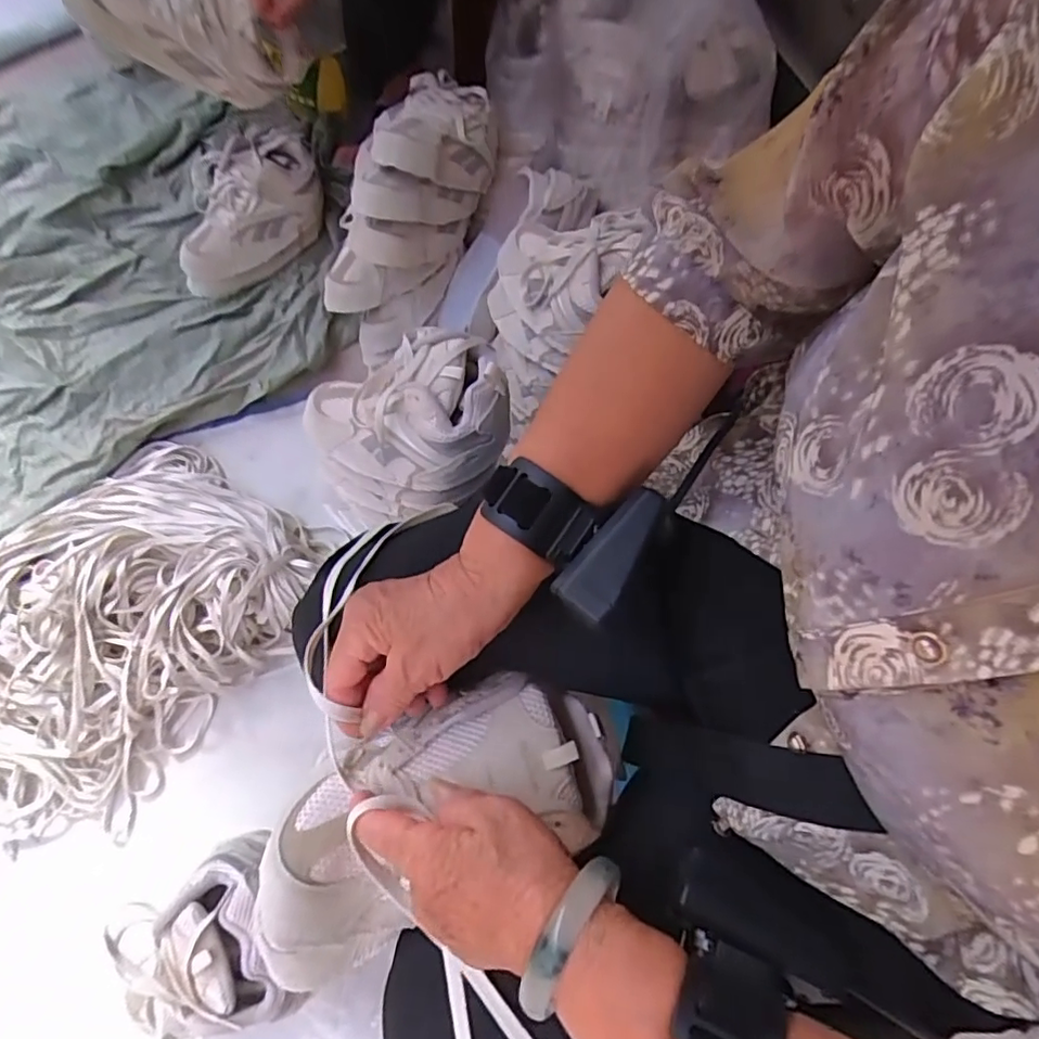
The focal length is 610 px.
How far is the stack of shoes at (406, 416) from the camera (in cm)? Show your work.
Edges: (327, 479), (504, 378)
True size ≈ 19.5 cm
Size in the image = √((504 − 327)² + (479 − 378)²) = 204 px
Depth = focal length × true size / size in the image = 610 × 19.5 / 204 = 58.3 cm
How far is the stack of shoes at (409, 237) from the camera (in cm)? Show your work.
Edges: (477, 86), (366, 365)
True size ≈ 37.7 cm
Size in the image = √((477 − 366)² + (365 − 86)²) = 300 px
Depth = focal length × true size / size in the image = 610 × 37.7 / 300 = 76.7 cm
